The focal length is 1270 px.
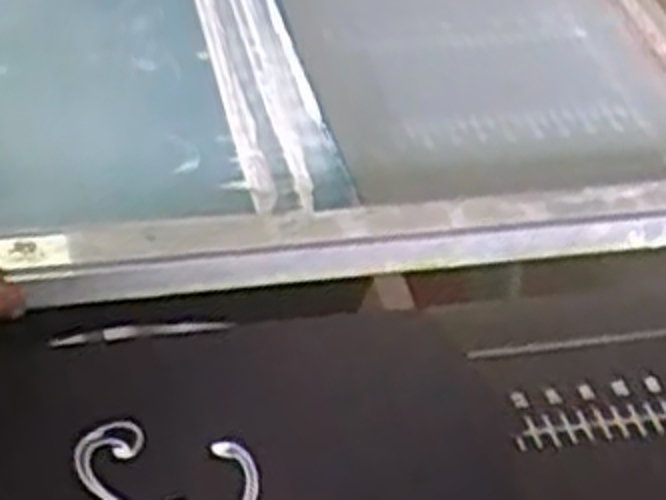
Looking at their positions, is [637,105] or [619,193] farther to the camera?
[637,105]

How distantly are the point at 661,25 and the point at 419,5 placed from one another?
18.5 centimetres

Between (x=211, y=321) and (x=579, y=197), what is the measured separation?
0.816 feet

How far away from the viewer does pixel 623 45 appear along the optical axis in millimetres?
982

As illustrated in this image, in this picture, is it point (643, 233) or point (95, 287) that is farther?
point (643, 233)

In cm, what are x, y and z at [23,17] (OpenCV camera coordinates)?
(-24.9, -18.7, 99.5)

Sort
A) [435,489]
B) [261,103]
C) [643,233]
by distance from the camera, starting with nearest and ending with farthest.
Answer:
[435,489] → [643,233] → [261,103]

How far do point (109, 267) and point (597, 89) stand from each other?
1.328 ft

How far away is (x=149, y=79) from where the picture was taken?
93.7cm

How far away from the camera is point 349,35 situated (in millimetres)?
957

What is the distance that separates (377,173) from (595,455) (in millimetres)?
263

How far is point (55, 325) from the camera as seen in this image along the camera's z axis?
746 mm

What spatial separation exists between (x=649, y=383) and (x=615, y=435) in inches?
1.82

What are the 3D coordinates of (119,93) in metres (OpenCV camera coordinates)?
(-0.158, -0.116, 0.924)

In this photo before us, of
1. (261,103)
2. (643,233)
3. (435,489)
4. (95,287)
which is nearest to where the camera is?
(435,489)

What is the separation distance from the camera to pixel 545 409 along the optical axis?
2.380ft

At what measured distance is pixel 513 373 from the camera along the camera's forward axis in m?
0.738

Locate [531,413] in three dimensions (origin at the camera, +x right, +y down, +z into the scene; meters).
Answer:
(0.109, 0.090, 0.722)

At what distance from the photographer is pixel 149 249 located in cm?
75.5

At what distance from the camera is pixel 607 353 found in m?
0.760

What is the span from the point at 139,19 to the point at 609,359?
453mm

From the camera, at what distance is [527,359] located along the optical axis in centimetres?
74.7

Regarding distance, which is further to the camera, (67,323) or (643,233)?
(643,233)
